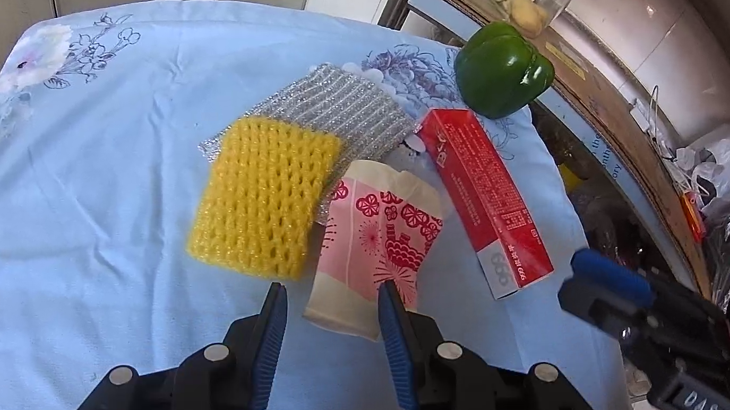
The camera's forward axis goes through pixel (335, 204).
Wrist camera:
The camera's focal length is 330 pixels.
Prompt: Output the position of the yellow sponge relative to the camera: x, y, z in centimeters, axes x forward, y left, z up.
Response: (15.3, 3.1, 1.8)

